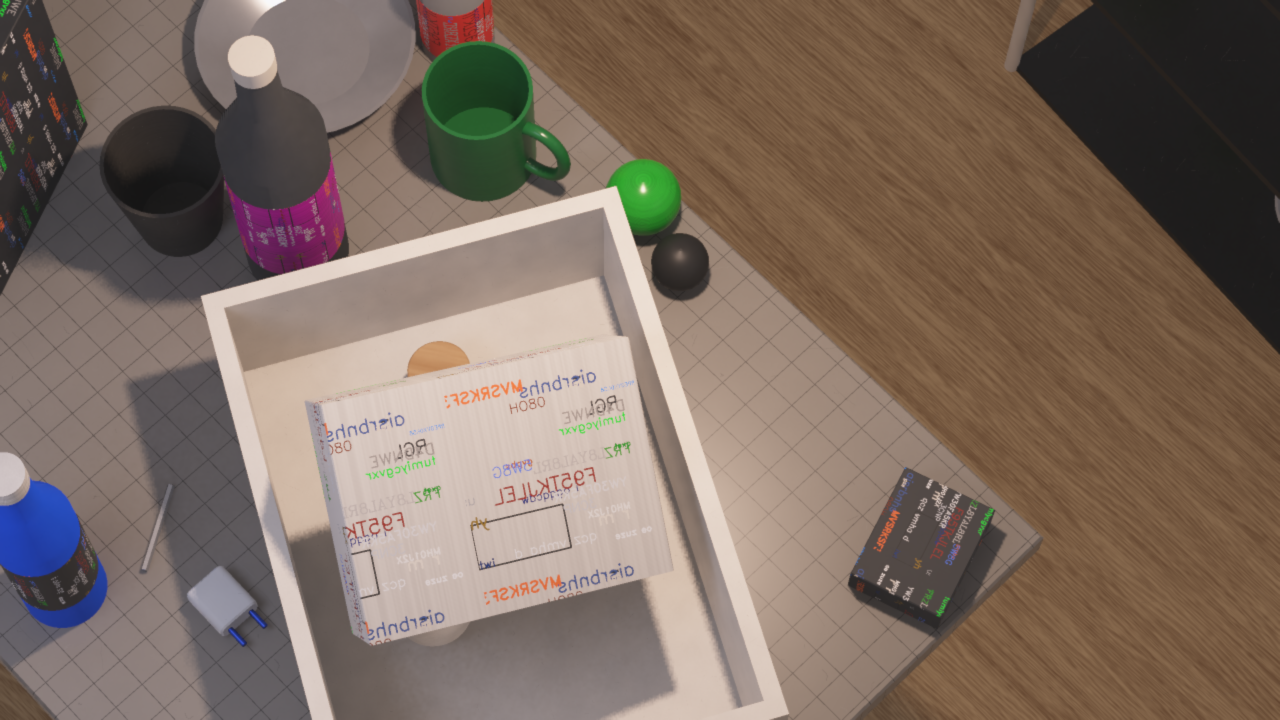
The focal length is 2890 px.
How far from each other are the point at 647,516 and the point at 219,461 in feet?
1.132

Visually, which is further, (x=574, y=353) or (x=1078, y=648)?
(x=1078, y=648)

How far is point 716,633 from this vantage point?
203.8cm

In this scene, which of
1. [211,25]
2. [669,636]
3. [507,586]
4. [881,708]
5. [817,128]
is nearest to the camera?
[507,586]

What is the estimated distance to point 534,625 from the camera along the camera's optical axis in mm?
2039

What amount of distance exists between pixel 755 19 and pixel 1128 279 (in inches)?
20.27

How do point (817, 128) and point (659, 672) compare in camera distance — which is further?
point (817, 128)

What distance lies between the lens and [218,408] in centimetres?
210.4

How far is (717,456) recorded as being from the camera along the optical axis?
209.2 cm

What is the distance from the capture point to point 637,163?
6.974ft

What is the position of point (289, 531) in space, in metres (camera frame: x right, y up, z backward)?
(-0.250, -0.122, -2.065)

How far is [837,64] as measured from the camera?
128.29 inches

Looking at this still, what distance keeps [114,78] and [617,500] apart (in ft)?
1.857

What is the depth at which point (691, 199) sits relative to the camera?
3.193m

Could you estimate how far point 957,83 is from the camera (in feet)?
10.665

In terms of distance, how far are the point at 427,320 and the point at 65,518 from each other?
335mm

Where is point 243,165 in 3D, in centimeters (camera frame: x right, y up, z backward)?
(-26.8, 13.2, -195.8)
